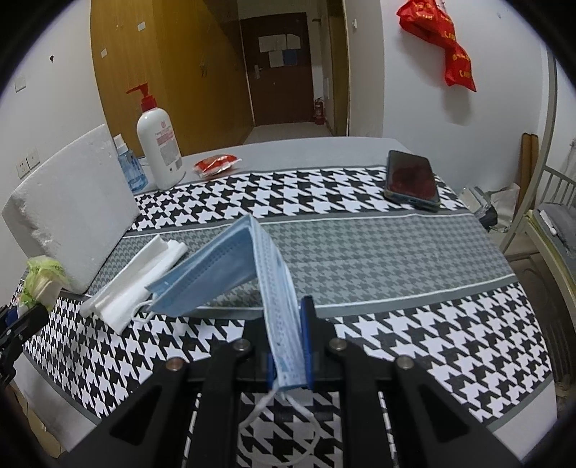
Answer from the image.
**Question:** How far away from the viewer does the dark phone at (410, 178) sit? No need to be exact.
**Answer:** Around 27 centimeters

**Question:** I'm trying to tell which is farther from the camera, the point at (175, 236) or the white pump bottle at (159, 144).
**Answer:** The white pump bottle at (159, 144)

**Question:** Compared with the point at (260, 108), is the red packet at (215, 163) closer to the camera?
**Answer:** Yes

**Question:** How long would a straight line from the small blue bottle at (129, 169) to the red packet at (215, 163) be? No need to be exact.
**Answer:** Around 20 centimeters

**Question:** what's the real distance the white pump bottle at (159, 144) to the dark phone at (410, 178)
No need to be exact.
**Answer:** Around 39 centimeters

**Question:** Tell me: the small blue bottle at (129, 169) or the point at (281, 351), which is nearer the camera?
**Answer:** The point at (281, 351)

